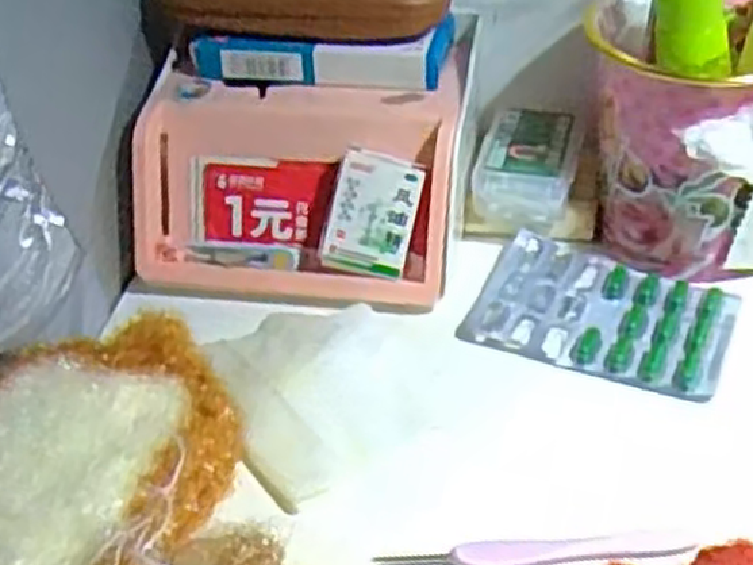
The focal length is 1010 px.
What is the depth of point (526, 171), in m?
0.540
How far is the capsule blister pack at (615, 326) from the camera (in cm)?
49.6
